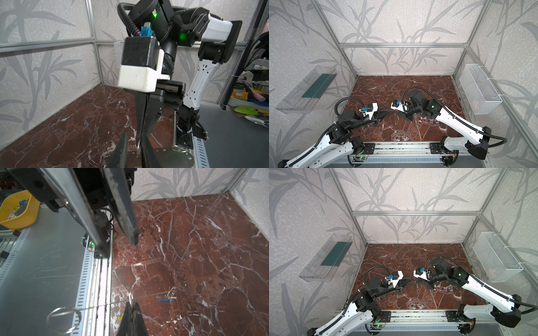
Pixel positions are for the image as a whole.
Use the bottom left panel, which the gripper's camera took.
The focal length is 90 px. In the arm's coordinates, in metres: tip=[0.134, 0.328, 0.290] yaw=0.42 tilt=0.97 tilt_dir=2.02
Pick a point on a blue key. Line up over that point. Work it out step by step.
Blue key: pixel (165, 299)
Spot straight below the gripper: (133, 307)
Gap right in the picture ≈ 0.115 m
Gap up in the picture ≈ 0.023 m
Picture right, in the arm's axes = (cos(yaw), sin(yaw)) = (cos(0.42), sin(0.42)) = (0.913, 0.408)
Picture up, in the arm's axes = (-sin(yaw), cos(yaw)) = (-0.408, 0.913)
Move = gap right × picture right + gap up × picture up = 0.115 × (0.913, 0.408) + 0.023 × (-0.408, 0.913) = (0.096, 0.068) m
New position = tip + move = (0.134, 0.328) + (0.096, 0.068) = (0.230, 0.396) m
Length of the move = √(0.096² + 0.068²) = 0.118 m
Already lined up (within 0.02 m)? 0.118 ≥ 0.02, so no
